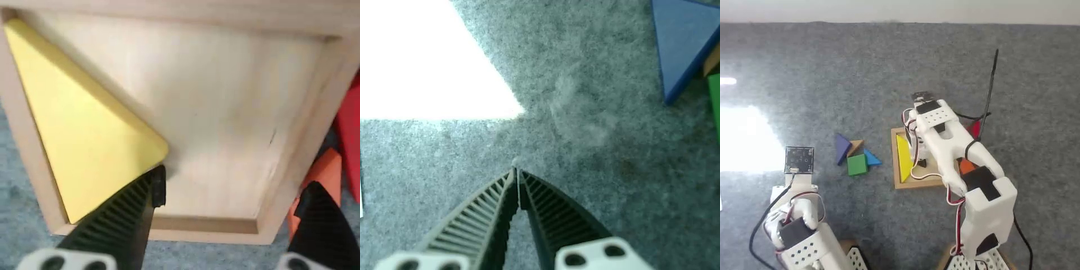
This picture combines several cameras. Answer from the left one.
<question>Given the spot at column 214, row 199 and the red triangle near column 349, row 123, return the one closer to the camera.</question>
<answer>The red triangle near column 349, row 123, I think.</answer>
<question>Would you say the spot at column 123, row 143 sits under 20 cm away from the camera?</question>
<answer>Yep</answer>
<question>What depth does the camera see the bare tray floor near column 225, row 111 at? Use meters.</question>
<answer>Roughly 0.102 m.</answer>
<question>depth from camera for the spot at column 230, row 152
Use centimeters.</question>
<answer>Around 11.4 cm.</answer>
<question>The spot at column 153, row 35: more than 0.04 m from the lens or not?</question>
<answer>Yep</answer>
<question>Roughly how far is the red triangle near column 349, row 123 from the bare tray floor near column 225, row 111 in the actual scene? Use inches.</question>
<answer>It comes to 1.9 in.</answer>
